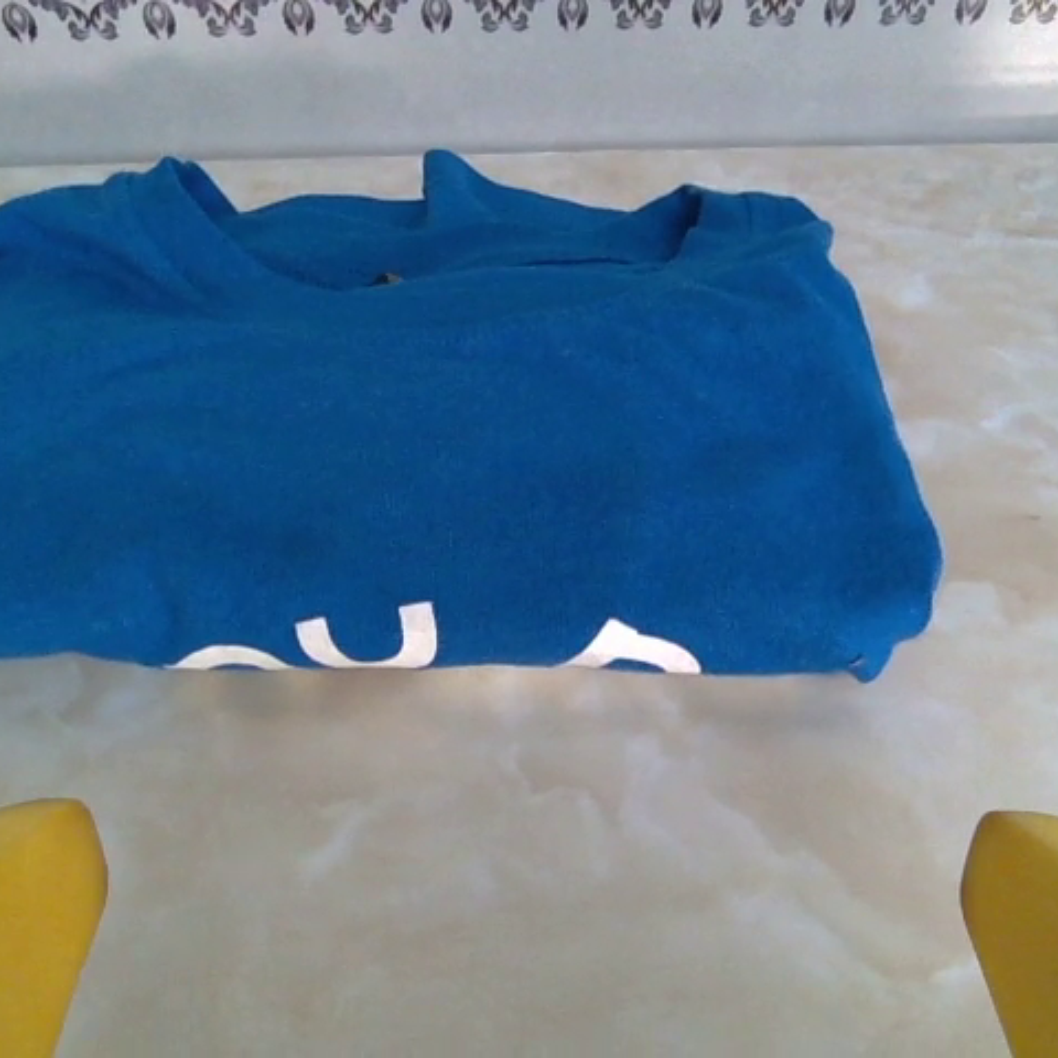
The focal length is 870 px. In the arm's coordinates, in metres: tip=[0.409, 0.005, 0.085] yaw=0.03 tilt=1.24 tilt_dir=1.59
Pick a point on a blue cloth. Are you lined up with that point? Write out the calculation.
Blue cloth: at (166, 428)
Going straight down, the gripper lands at: (521, 1044)
Error right in the picture: about -0.080 m
Error up in the picture: about 0.109 m
Picture right, in the arm's axes = (cos(yaw), sin(yaw)) = (cos(0.03), sin(0.03)) = (1.000, 0.030)
Picture up, in the arm's axes = (-sin(yaw), cos(yaw)) = (-0.030, 1.000)
Move = error right * picture right + error up * picture up = -0.080 * (1.000, 0.030) + 0.109 * (-0.030, 1.000) = (-0.083, 0.107) m
Target = tip + move = (0.409, 0.005) + (-0.083, 0.107) = (0.326, 0.112) m
Distance to move = sqrt((-0.083)^2 + 0.107^2) = 0.135 m
Lined up (within 0.02 m)? 0.135 >= 0.02, so no
